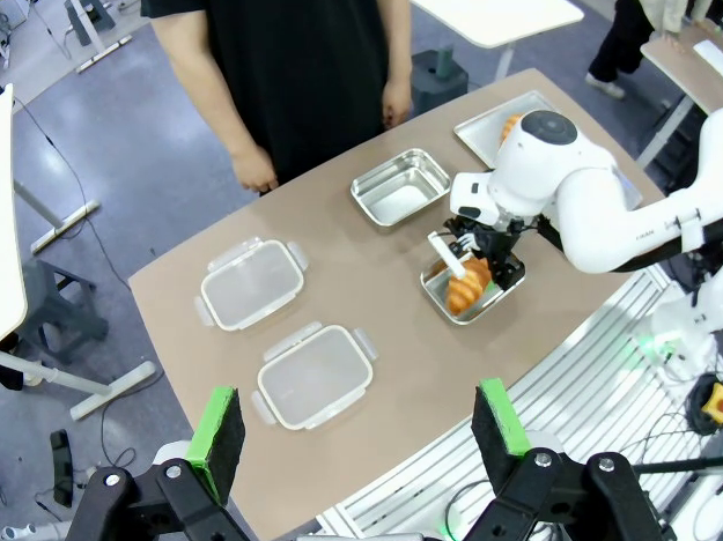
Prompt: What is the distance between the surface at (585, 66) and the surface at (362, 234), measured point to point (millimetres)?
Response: The estimated distance from the surface at (362, 234) to the surface at (585, 66) is 2539 millimetres.

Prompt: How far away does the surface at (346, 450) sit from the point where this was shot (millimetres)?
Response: Measured from the camera, the surface at (346, 450) is 673 millimetres away.

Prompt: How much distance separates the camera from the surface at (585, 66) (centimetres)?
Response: The surface at (585, 66) appears at a camera distance of 235.8 centimetres.

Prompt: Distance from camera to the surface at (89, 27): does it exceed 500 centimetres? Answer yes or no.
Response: No

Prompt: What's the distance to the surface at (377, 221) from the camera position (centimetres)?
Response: The surface at (377, 221) sits 78.6 centimetres from the camera.

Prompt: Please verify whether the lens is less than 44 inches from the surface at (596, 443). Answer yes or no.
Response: Yes

